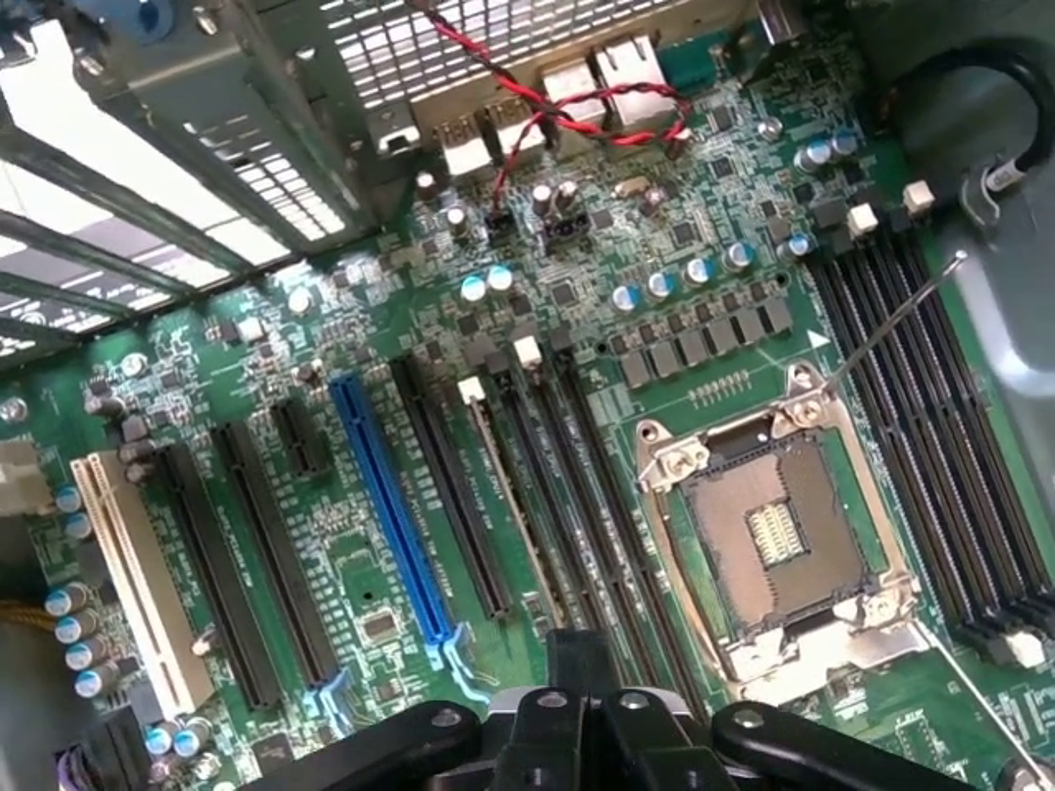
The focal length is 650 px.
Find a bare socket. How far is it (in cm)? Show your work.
Position in the image: (773, 536)
Endpoints: (731, 421), (828, 674)
Span in the image = sqrt((828 - 731)**2 + (674 - 421)**2) = 271 px
Real span ~ 8.7 cm
Distance from the camera = focal length * real span / span in the image = 650 * 8.7 / 271 = 20.9 cm
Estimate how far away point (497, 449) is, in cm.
21.4
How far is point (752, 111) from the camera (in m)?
0.223
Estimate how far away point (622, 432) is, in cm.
21.9
